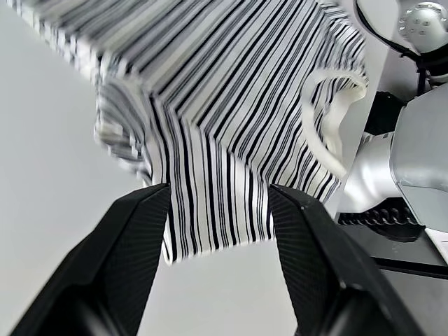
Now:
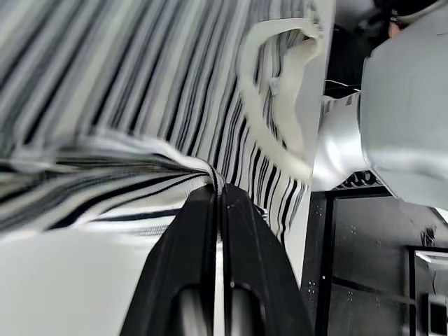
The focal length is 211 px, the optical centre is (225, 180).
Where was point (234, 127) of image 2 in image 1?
[291, 128]
